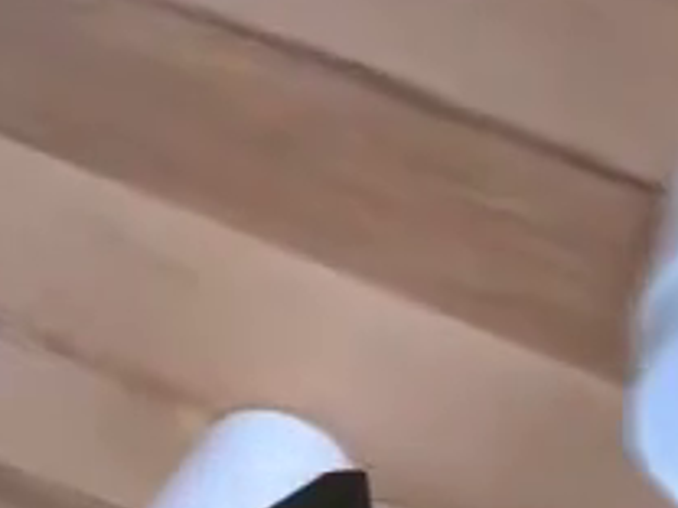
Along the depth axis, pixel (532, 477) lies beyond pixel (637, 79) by 4.6 centimeters.
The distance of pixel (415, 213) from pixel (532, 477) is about 6.6 centimeters.
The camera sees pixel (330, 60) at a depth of 20.7 centimeters.
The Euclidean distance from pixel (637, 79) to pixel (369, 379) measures 9.0 centimeters.
